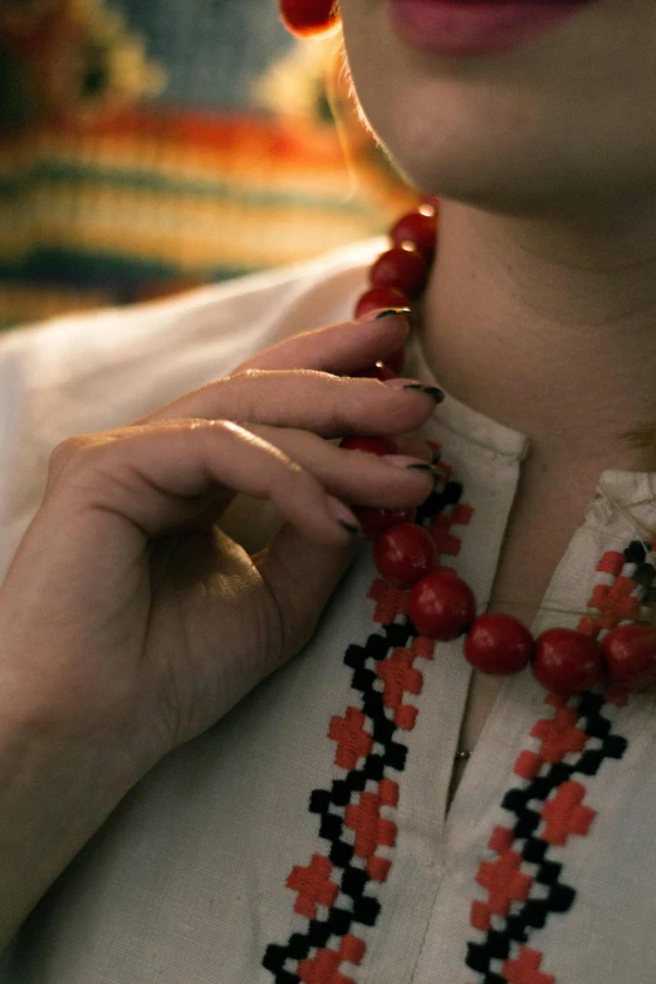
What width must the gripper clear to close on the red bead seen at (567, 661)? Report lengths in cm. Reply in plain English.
1.8 cm or so.

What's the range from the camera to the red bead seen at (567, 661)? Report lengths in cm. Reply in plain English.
It's 37.9 cm away.

